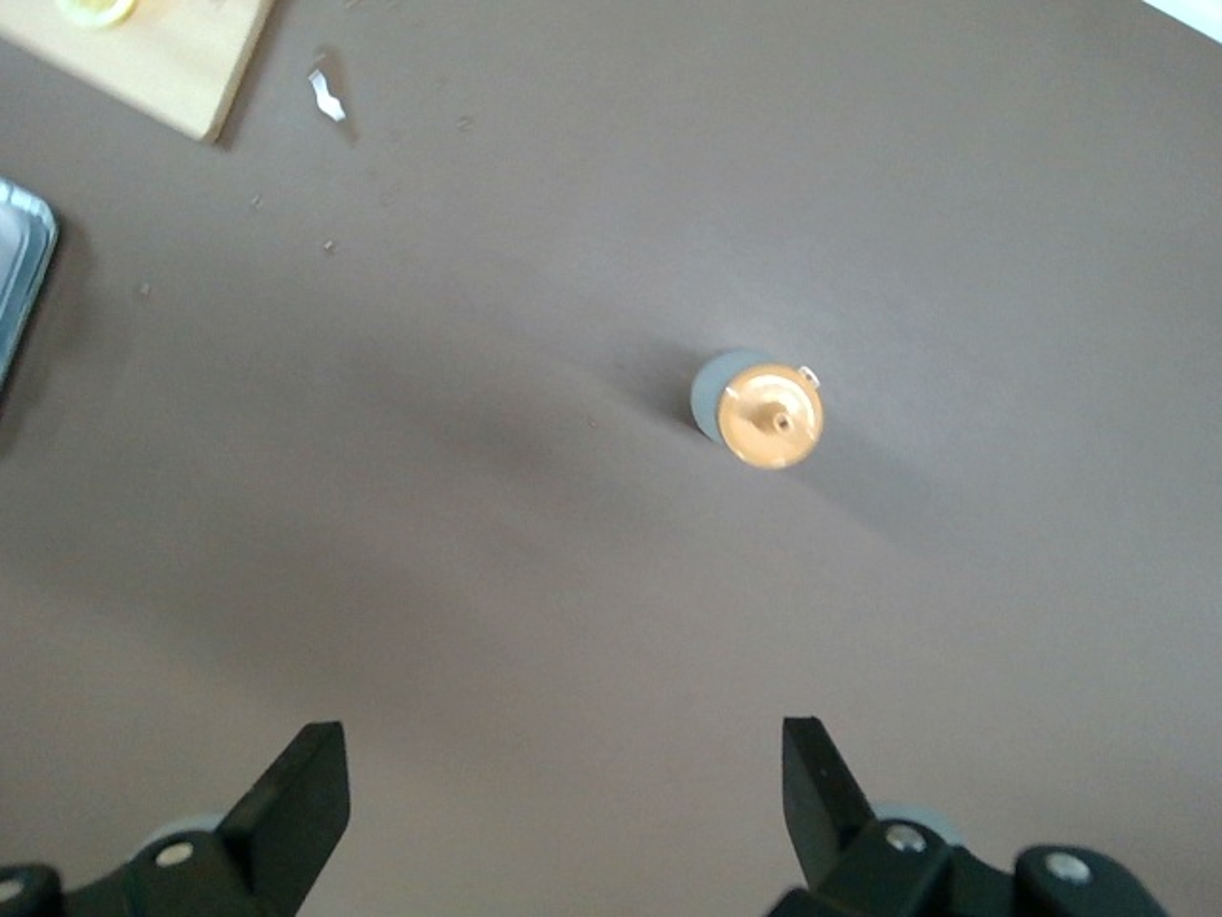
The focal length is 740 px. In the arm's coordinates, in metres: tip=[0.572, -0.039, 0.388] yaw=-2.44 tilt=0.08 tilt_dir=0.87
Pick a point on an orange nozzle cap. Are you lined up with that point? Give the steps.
Orange nozzle cap: at (774, 415)
Going straight down, the gripper lands at: (637, 474)
Gap right in the picture ≈ 0.077 m
Gap up in the picture ≈ 0.054 m
Picture right, in the arm's axes = (cos(yaw), sin(yaw)) = (cos(-2.44), sin(-2.44)) = (-0.764, -0.645)
Picture up, in the arm's axes = (-sin(yaw), cos(yaw)) = (0.645, -0.764)
Move = gap right * picture right + gap up * picture up = 0.077 * (-0.764, -0.645) + 0.054 * (0.645, -0.764) = (-0.024, -0.091) m
New position = tip + move = (0.572, -0.039) + (-0.024, -0.091) = (0.548, -0.130) m
Length of the move = sqrt((-0.024)^2 + (-0.091)^2) = 0.094 m
Lined up (within 0.02 m)? 0.094 >= 0.02, so no
